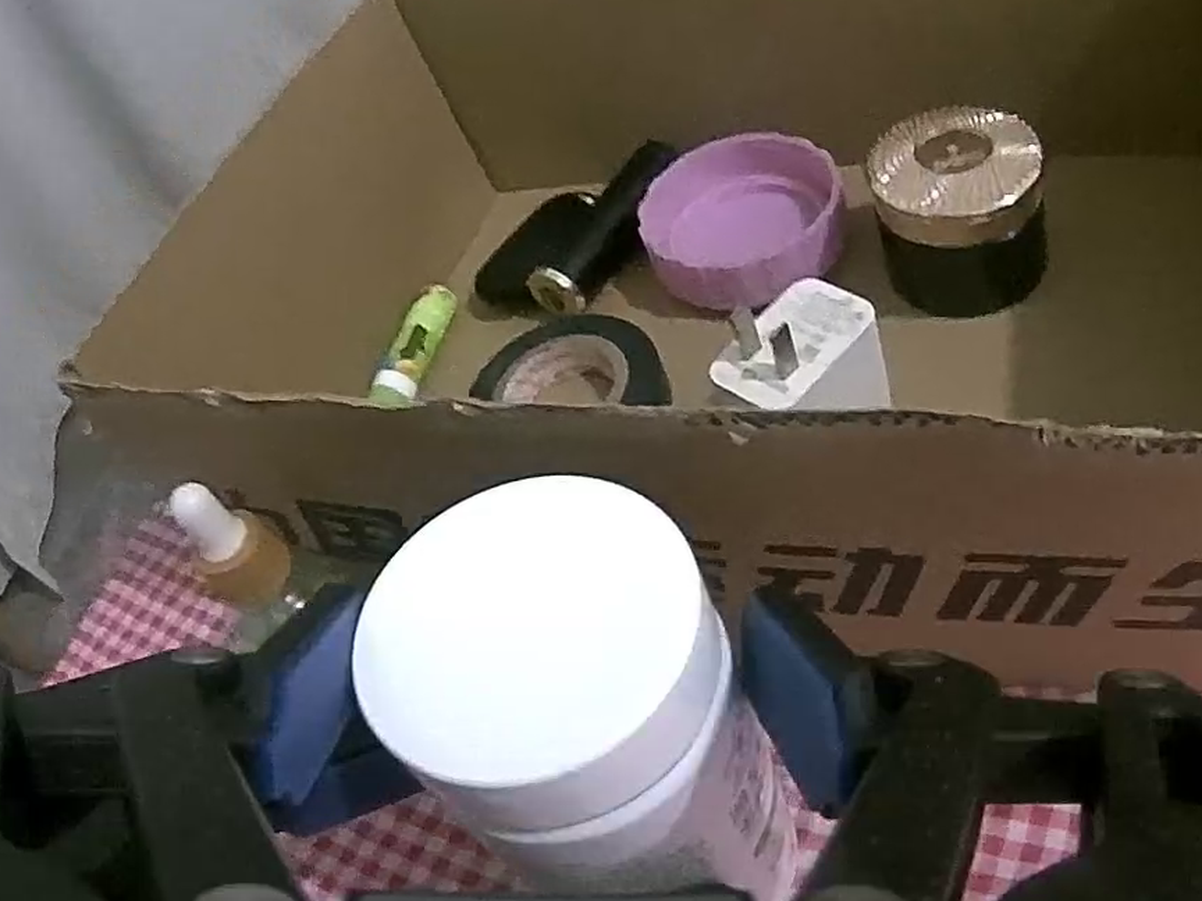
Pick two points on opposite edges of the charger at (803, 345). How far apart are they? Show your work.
Physical span ≈ 4.2 cm
Edges: (728, 345), (879, 345)
Apparent span = 879 - 728 = 151 px
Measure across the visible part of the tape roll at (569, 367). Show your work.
Physical span ≈ 6.0 cm
Edges: (494, 358), (661, 360)
Apparent span = √((661 - 494)² + (360 - 358)²) = 167 px
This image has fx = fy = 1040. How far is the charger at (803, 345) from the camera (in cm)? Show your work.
Distance = focal length · physical span / apparent span = 1040 · 4.2 / 151 = 28.9 cm
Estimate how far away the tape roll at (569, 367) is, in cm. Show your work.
Distance = focal length · physical span / apparent span = 1040 · 6.0 / 167 = 37.4 cm
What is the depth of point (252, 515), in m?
0.267
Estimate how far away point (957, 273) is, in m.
0.308
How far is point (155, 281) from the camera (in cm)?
29.9
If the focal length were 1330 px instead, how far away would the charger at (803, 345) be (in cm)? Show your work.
Distance = focal length · physical span / apparent span = 1330 · 4.2 / 151 = 37.0 cm
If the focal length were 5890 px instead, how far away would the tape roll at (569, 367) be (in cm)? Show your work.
Distance = focal length · physical span / apparent span = 5890 · 6.0 / 167 = 211.6 cm
